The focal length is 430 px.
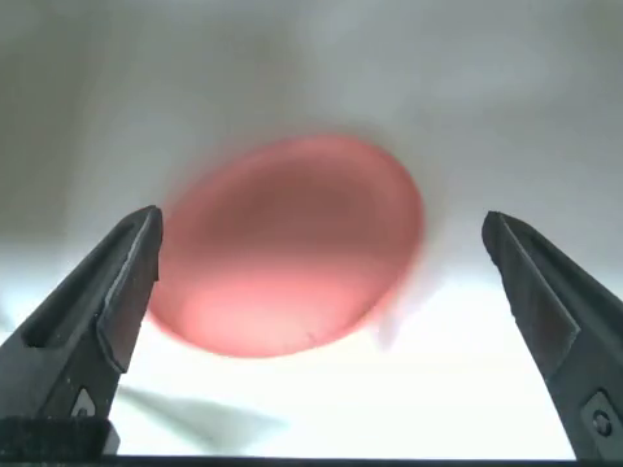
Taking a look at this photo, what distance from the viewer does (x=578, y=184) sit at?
255 mm

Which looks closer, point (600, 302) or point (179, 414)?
point (600, 302)

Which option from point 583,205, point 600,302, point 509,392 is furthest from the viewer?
point 583,205

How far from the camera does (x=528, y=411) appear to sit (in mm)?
178

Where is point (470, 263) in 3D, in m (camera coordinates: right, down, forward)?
(0.085, 0.017, 0.230)

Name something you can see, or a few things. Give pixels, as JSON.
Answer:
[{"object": "plate", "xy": [296, 247]}]

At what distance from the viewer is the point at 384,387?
0.197 meters

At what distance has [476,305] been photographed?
21.5cm

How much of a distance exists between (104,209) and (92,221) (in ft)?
0.039

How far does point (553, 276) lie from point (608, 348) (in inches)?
0.92

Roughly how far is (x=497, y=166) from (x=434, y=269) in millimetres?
88

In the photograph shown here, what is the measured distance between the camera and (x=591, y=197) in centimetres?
24.9

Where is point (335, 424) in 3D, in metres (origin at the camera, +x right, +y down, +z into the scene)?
(0.011, 0.086, 0.191)

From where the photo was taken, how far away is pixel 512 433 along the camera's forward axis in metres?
0.174

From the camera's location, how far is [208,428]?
0.204m

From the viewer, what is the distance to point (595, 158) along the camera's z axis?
10.43 inches

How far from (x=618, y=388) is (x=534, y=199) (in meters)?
0.198
